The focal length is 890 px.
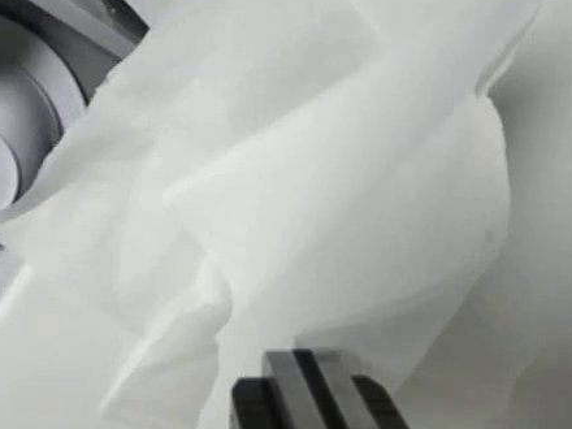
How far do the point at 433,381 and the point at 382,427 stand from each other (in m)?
0.321

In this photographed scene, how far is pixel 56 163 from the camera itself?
0.322 metres

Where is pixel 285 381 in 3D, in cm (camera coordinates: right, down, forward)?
(0.0, 3.0, 15.8)

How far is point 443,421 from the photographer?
0.471 metres

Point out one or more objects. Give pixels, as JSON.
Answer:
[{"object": "creased towel", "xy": [311, 200]}]

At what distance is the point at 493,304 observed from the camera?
445mm

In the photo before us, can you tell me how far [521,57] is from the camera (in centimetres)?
38.5

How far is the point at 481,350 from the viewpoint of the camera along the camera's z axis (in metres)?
0.456

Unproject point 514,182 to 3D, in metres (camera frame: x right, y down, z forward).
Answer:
(0.097, -0.012, 0.415)

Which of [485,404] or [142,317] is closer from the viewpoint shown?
[142,317]

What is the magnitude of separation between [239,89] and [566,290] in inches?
8.17

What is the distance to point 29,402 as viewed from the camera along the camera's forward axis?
0.375m

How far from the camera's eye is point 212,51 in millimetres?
331

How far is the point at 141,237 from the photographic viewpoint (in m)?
0.357

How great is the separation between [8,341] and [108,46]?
0.167 m
